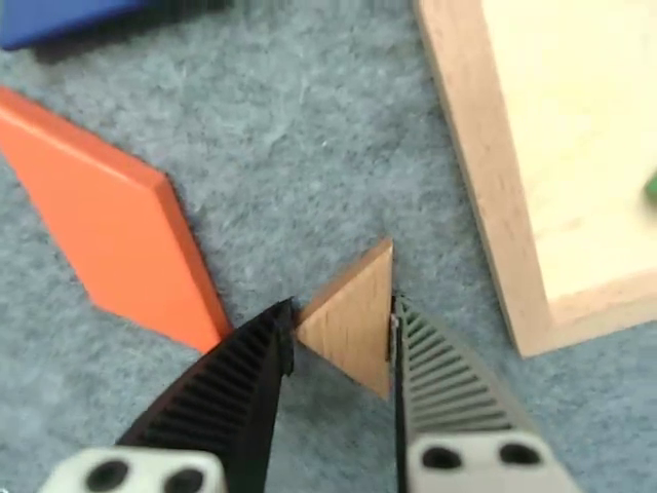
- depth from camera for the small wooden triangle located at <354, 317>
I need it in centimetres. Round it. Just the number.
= 11
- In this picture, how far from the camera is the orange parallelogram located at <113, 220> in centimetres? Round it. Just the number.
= 9
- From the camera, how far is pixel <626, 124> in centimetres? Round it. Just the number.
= 9
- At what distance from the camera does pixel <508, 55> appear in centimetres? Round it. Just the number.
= 8
